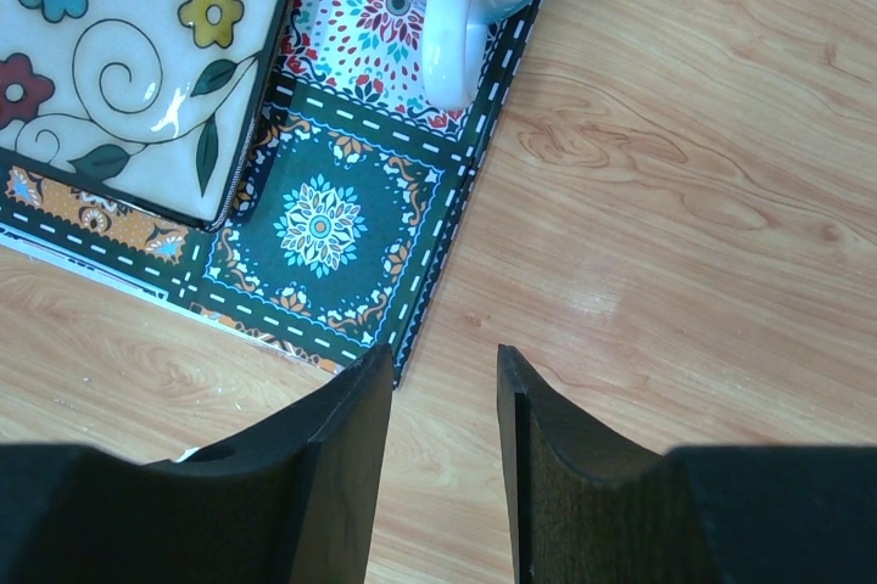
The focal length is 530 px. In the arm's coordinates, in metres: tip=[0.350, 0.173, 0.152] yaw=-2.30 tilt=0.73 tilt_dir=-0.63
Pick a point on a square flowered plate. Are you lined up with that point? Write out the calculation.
Square flowered plate: at (109, 90)
Where the gripper would land if lowered vertically: (475, 291)
Offset right in the picture: about -0.185 m
Offset up in the picture: about 0.103 m
Picture right, in the arm's axes = (cos(yaw), sin(yaw)) = (cos(-2.30), sin(-2.30)) = (-0.666, -0.746)
Picture up, in the arm's axes = (-sin(yaw), cos(yaw)) = (0.746, -0.666)
Move = offset right * picture right + offset up * picture up = -0.185 * (-0.666, -0.746) + 0.103 * (0.746, -0.666) = (0.200, 0.069) m
New position = tip + move = (0.350, 0.173) + (0.200, 0.069) = (0.550, 0.242) m
Distance to move = sqrt(0.200^2 + 0.069^2) = 0.212 m
Lined up (within 0.02 m)? 0.212 >= 0.02, so no
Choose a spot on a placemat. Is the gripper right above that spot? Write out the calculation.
Placemat: at (312, 276)
Where the gripper would land if lowered vertically: (475, 291)
Offset right in the picture: about -0.087 m
Offset up in the picture: about 0.008 m
Picture right, in the arm's axes = (cos(yaw), sin(yaw)) = (cos(-2.30), sin(-2.30)) = (-0.666, -0.746)
Picture up, in the arm's axes = (-sin(yaw), cos(yaw)) = (0.746, -0.666)
Move = offset right * picture right + offset up * picture up = -0.087 * (-0.666, -0.746) + 0.008 * (0.746, -0.666) = (0.064, 0.060) m
New position = tip + move = (0.350, 0.173) + (0.064, 0.060) = (0.414, 0.233) m
Distance to move = sqrt(0.064^2 + 0.060^2) = 0.088 m
Lined up (within 0.02 m)? 0.088 >= 0.02, so no
